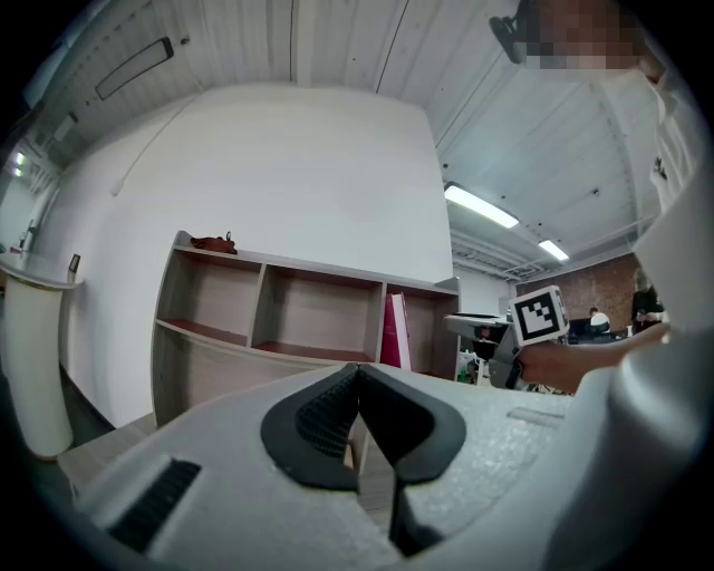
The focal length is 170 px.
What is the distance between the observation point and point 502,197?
1770mm

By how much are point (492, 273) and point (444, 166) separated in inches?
145.04

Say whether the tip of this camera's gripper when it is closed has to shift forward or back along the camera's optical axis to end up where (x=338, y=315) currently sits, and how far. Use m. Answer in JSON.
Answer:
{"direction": "forward", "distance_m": 0.412}

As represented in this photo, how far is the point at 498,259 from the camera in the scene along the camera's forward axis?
344.2 centimetres

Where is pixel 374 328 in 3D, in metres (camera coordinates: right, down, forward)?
(0.044, 0.124, 0.441)

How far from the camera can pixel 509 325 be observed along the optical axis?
18.3cm

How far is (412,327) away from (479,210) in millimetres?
1842

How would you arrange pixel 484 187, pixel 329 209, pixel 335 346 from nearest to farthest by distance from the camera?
1. pixel 335 346
2. pixel 329 209
3. pixel 484 187

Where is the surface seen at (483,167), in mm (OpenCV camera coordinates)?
(1447, -1321, 1443)

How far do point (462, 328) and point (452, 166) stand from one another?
2136mm

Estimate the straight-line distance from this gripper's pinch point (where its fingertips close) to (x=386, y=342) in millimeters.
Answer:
328

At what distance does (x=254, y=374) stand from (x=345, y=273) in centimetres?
41.5

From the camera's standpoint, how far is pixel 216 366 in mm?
408

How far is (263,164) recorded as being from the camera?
59.1 cm

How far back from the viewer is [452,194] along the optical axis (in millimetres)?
1464

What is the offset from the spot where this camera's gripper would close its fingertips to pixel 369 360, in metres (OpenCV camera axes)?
(0.022, 0.147, 0.294)

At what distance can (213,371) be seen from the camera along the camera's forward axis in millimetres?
402

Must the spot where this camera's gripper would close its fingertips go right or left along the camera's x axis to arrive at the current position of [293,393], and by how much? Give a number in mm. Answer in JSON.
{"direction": "left", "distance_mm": 39}

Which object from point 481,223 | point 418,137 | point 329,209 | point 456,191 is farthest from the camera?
point 481,223

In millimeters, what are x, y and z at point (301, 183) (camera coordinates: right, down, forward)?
(-227, -400, 604)

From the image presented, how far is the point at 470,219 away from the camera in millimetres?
2365

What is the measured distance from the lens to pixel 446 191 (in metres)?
1.45

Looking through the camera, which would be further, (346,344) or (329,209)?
(329,209)

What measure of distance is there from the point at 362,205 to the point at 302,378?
65.9 cm

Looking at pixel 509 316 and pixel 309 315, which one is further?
pixel 309 315

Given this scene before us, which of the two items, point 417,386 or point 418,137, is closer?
point 417,386

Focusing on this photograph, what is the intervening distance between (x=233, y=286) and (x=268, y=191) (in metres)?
0.39
